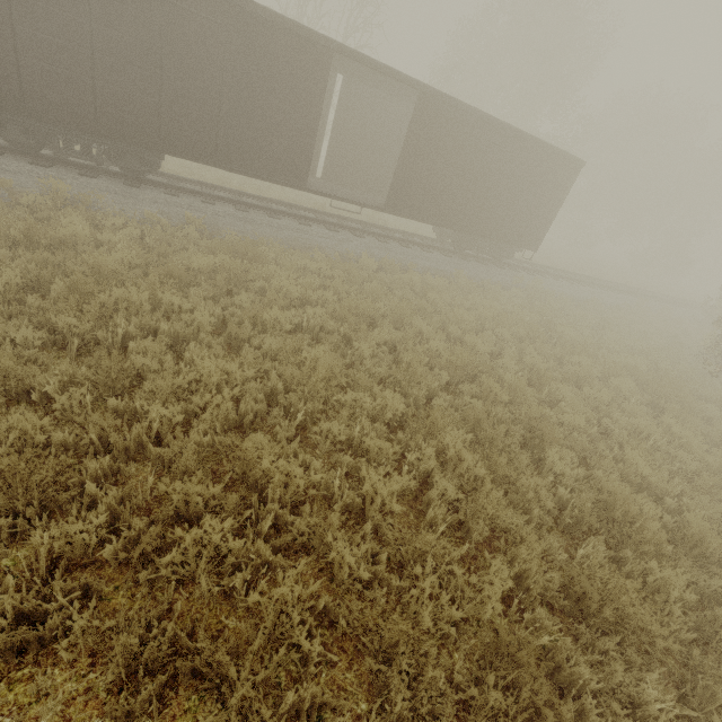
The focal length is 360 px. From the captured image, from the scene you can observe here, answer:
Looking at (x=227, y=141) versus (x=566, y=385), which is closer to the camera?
(x=566, y=385)

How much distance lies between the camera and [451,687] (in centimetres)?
299

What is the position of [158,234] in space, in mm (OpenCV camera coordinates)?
(-4781, -2997, 8523)

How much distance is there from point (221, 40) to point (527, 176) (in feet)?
35.7

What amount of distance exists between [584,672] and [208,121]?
12.4 meters

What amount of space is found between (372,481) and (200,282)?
5.76 meters

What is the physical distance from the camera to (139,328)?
5.30m

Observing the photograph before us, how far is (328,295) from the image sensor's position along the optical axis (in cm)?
822

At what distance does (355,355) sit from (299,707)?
198 inches

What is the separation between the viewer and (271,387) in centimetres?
527

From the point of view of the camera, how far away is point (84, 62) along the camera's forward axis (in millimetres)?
8023

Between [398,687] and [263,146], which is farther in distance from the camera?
[263,146]

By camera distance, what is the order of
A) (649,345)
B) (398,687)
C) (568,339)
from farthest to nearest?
(649,345)
(568,339)
(398,687)

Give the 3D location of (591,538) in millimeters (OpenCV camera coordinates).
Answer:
(2963, 2282, 4637)

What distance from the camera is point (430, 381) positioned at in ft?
19.9

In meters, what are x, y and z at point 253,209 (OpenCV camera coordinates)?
(-3.53, -4.97, 11.82)

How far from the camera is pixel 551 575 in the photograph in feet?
14.0

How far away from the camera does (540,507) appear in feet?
16.6

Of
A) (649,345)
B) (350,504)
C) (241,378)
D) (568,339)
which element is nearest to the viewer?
(350,504)

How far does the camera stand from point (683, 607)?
4.19m

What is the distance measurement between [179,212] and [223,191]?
3279 mm
